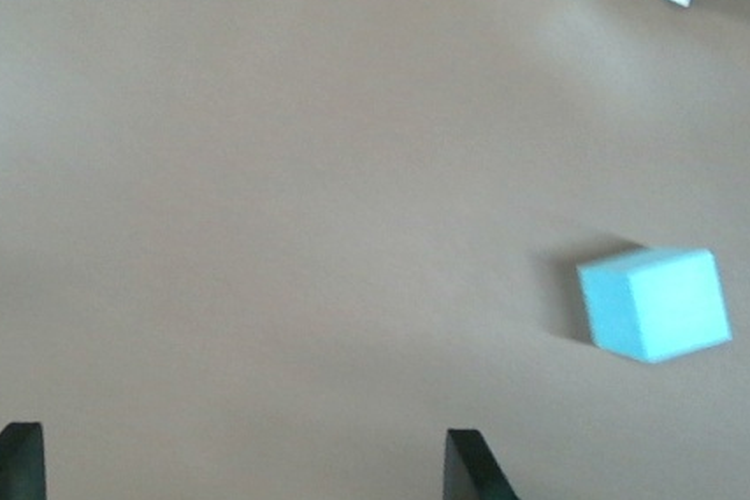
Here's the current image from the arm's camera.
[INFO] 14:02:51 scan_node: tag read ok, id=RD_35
Along the tool's pointing axis, how far past the tip is the sky-blue cube @ x=656, y=304? [inches] Round it. It's 10 inches.
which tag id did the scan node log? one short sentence The scan node logged tag id RD_35.
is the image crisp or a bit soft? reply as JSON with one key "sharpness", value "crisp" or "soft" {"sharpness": "soft"}
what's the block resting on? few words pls a plain brownish-grey surface
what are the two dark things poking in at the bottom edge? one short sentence They look like the gripper's two fingers.
